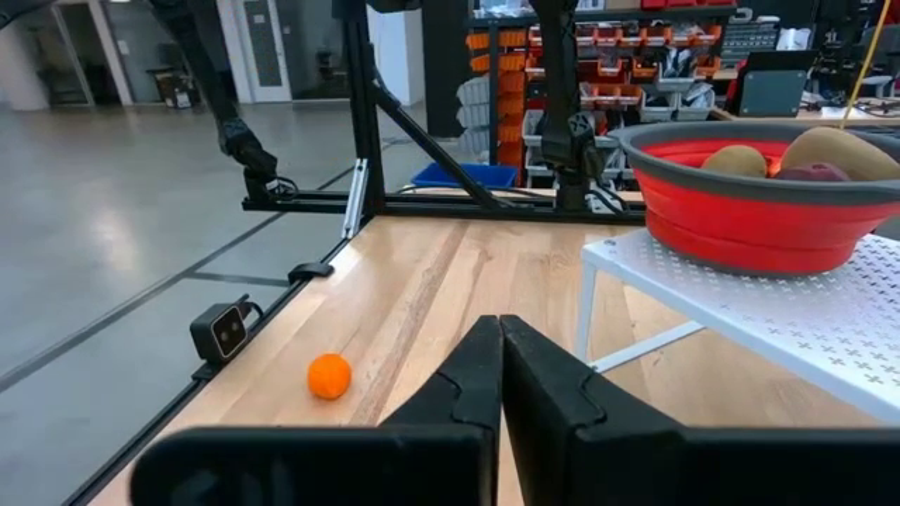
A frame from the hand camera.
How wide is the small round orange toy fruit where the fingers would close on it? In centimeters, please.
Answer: 3.8 centimeters
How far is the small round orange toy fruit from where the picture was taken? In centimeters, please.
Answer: 41.7 centimeters
